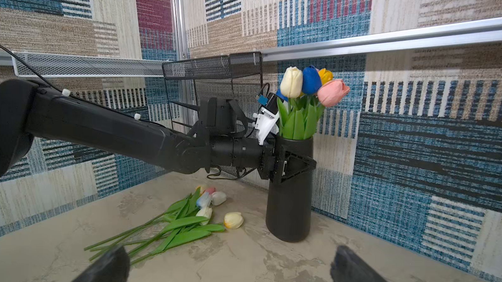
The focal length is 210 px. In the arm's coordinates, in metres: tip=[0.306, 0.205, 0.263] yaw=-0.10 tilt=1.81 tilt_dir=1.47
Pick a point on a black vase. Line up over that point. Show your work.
Black vase: pixel (289, 208)
Going straight down, the gripper lands: below the image
Gap right in the image ≈ 0.124 m
Gap up in the image ≈ 0.322 m
Image right, in the arm's axes = (cos(yaw), sin(yaw)) = (cos(-0.10), sin(-0.10)) = (0.995, -0.100)
Image up, in the arm's axes = (-sin(yaw), cos(yaw)) = (0.100, 0.995)
Move = gap right × image right + gap up × image up = 0.124 × (0.995, -0.100) + 0.322 × (0.100, 0.995) = (0.156, 0.308) m
New position = tip + move = (0.306, 0.205) + (0.156, 0.308) = (0.462, 0.513) m
Distance to move = √(0.156² + 0.308²) = 0.345 m
Lined up before moving (within 0.02 m)? 0.345 ≥ 0.02, so no
